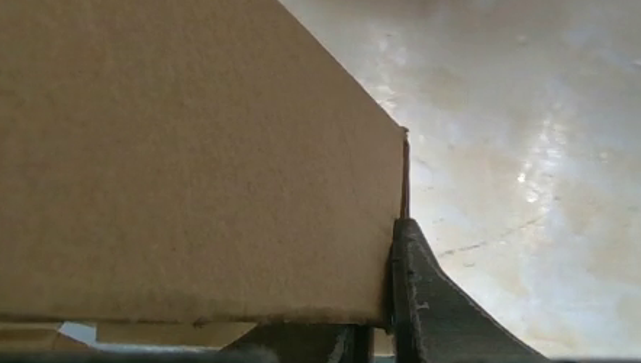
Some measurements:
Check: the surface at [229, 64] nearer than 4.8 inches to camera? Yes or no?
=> Yes.
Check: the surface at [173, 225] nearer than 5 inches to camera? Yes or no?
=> Yes.
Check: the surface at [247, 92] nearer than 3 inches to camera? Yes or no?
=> No.
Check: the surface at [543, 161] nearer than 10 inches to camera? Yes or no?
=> Yes.
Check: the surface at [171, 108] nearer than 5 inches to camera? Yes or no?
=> Yes.
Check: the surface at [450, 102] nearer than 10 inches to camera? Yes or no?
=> Yes.
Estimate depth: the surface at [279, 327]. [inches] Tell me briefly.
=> Roughly 3.4 inches.
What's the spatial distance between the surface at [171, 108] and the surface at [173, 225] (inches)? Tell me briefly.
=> About 0.6 inches.
